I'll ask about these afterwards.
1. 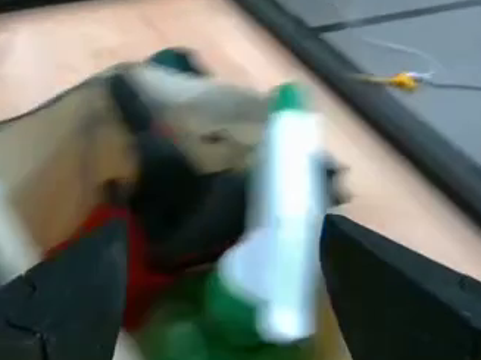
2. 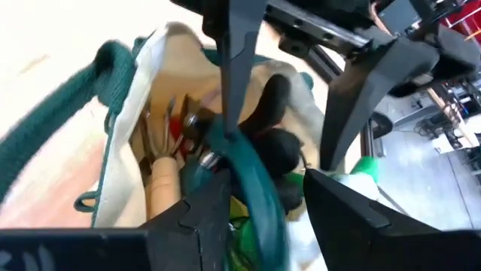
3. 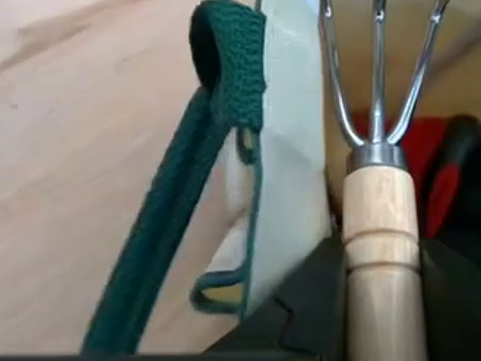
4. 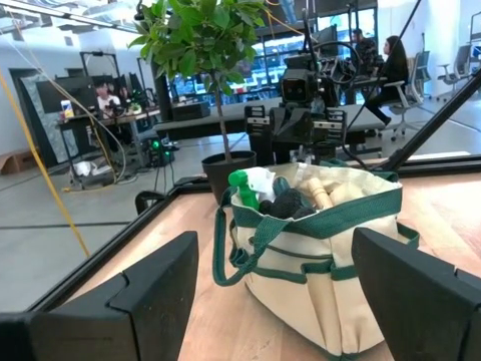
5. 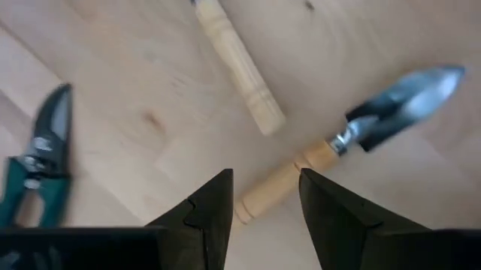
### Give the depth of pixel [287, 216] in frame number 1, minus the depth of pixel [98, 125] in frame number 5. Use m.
-0.036 m.

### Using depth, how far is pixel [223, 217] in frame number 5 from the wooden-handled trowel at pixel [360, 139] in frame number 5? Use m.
About 0.110 m.

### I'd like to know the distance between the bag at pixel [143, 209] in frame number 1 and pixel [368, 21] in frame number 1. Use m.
About 2.401 m.

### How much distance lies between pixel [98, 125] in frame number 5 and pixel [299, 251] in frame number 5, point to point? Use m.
About 0.184 m.

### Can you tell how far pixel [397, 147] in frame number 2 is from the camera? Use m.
About 3.050 m.

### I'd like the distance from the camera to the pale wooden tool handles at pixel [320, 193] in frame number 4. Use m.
About 0.358 m.

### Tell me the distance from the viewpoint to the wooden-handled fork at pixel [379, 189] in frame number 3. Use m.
About 0.100 m.

